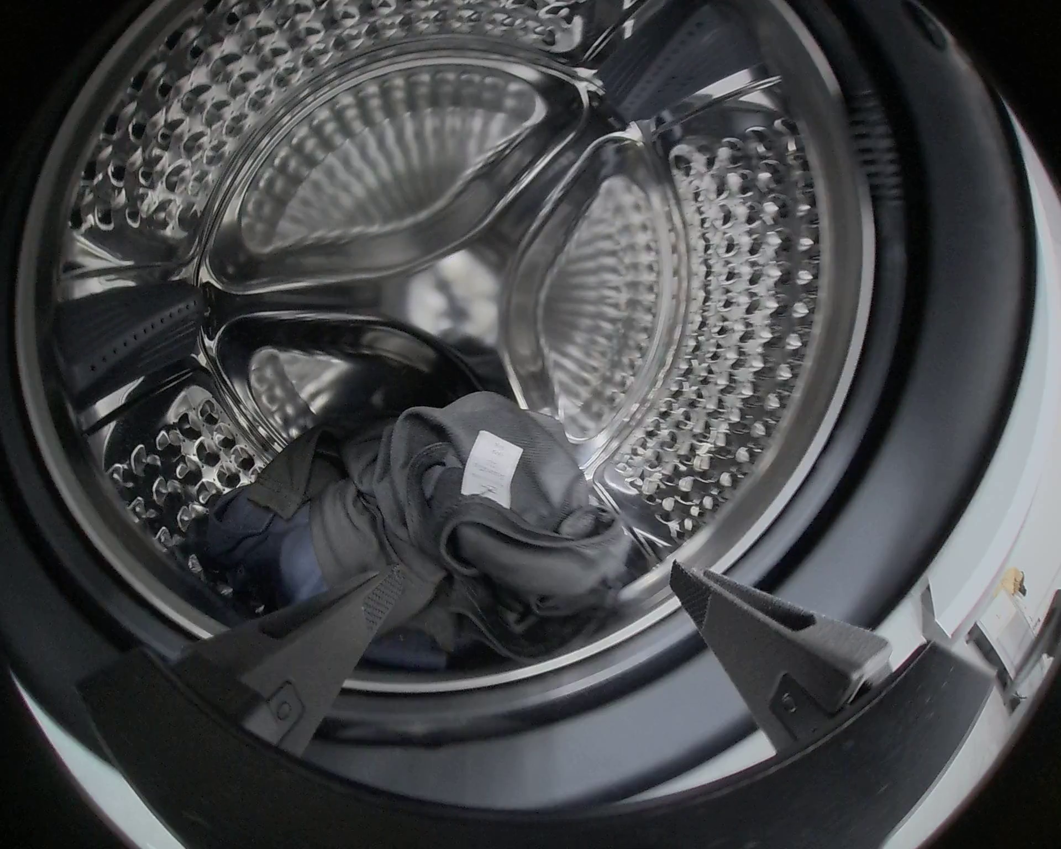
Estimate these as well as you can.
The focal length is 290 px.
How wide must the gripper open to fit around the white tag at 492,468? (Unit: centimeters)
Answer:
About 2.1 cm
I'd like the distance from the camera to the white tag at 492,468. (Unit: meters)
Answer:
About 0.123 m
